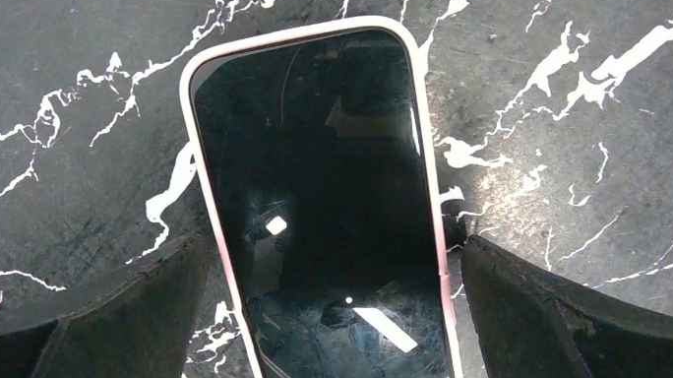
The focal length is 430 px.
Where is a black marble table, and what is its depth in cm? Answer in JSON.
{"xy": [620, 101], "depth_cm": 13.8}
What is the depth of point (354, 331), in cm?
15.3
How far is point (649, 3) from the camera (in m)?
0.130
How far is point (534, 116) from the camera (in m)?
0.140
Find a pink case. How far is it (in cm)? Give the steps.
Pixel: (325, 210)
Edges: (217, 244), (441, 216)
Size in the image = sqrt((441 - 217)^2 + (244 - 216)^2) = 226 px
True size: about 7.8 cm
Distance from the camera = focal length * true size / size in the image = 430 * 7.8 / 226 = 14.8 cm
